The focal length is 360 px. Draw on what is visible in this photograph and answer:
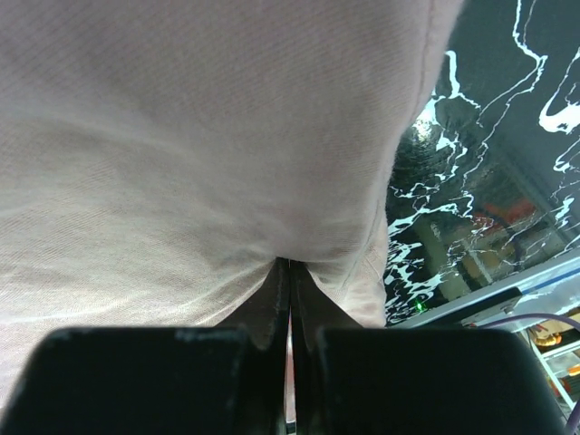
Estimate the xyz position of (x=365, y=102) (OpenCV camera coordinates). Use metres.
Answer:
(0.017, -0.028, 0.085)

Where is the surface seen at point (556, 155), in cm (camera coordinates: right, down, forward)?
(11.6, -2.9, 15.5)

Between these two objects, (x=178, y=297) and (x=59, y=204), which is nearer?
(x=59, y=204)

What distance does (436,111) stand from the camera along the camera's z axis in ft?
0.351

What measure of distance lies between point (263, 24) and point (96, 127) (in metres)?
0.044

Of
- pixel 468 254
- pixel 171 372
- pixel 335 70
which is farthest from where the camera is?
pixel 468 254

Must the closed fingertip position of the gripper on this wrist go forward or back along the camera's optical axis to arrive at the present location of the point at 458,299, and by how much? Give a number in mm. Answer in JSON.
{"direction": "forward", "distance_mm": 186}

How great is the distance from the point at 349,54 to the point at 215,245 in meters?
0.077

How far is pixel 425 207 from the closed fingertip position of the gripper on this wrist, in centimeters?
6.6

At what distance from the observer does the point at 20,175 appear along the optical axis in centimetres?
8.4

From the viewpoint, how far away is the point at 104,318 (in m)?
0.146

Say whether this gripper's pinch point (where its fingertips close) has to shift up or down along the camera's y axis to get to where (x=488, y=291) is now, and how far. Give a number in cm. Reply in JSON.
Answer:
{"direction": "down", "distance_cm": 4.8}

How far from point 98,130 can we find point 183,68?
0.087 feet

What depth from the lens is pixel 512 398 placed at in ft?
0.100

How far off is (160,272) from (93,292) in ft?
0.086

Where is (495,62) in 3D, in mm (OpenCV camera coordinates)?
(56, -44, 98)

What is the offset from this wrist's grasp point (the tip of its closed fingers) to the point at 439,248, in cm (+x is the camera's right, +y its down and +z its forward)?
(8.6, -0.3, 5.6)

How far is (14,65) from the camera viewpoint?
6.4 centimetres

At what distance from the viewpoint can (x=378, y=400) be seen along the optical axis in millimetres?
30

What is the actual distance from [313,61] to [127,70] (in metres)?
0.038

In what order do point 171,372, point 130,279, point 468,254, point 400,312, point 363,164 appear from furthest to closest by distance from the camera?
1. point 400,312
2. point 468,254
3. point 130,279
4. point 363,164
5. point 171,372

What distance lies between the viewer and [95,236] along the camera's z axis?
108 mm

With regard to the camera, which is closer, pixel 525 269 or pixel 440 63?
pixel 440 63

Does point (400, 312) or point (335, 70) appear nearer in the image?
point (335, 70)

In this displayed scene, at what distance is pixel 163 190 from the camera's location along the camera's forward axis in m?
0.101

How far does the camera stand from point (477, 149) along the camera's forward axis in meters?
0.132

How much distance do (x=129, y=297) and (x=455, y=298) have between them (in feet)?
0.954
